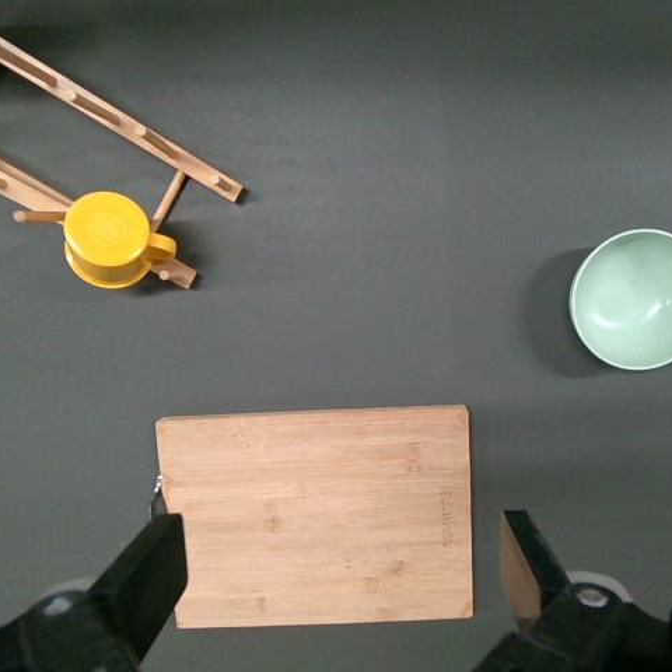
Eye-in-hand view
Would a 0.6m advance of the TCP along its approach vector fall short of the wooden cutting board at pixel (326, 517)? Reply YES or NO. NO.
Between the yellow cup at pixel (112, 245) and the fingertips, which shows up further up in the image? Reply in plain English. The yellow cup at pixel (112, 245) is further up in the image.
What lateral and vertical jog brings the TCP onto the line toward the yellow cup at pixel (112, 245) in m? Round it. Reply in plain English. Correction is 0.22m left and 0.12m up.
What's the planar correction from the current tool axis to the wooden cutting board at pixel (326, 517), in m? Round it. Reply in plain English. Go 0.05m left and 0.16m down.
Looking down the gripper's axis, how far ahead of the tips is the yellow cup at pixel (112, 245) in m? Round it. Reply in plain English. The yellow cup at pixel (112, 245): 0.31m.
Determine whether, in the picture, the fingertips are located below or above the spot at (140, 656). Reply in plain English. The fingertips appear above the spot at (140, 656) in the picture.
